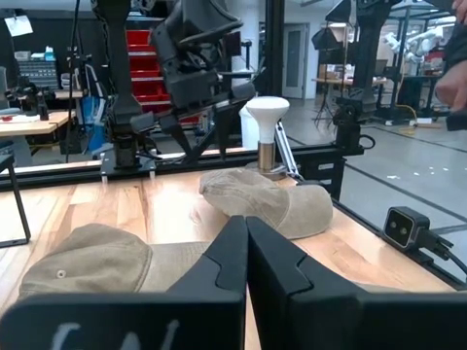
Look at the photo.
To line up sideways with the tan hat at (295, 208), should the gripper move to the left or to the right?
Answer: Right
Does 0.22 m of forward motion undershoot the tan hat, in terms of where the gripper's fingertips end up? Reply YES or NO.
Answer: YES
